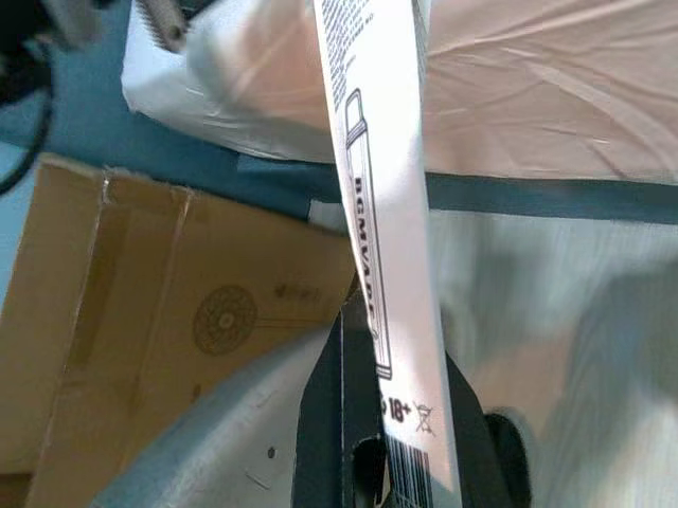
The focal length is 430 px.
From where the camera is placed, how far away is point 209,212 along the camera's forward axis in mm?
431

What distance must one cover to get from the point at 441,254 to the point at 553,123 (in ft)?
1.19

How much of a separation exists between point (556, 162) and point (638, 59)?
0.341ft

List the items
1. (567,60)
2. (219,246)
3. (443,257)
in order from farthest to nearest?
(443,257) > (219,246) > (567,60)

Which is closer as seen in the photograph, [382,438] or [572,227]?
[382,438]

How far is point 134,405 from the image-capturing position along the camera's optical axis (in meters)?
0.40

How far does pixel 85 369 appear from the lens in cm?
35.4

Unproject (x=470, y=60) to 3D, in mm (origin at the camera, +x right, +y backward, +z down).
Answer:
(71, -232, -102)

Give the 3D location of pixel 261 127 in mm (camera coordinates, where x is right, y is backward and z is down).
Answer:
(-73, -389, -110)

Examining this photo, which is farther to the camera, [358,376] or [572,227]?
[572,227]

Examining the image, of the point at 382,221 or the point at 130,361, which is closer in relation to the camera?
the point at 382,221

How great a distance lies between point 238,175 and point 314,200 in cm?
15.6

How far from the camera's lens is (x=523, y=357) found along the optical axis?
1.701ft

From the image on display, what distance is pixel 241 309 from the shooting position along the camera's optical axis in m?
0.48

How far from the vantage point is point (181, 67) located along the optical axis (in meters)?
0.35

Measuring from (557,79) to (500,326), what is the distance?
380 mm

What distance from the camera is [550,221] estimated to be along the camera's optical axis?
0.54 metres

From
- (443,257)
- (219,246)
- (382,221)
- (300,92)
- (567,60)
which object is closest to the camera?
(382,221)

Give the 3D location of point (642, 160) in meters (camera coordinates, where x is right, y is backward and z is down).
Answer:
(0.191, -0.269, -0.056)

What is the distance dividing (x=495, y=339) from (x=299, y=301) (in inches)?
10.04

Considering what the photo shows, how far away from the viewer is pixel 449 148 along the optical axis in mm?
324

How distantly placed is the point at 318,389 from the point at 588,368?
1.658 feet

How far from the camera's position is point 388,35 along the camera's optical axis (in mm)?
60
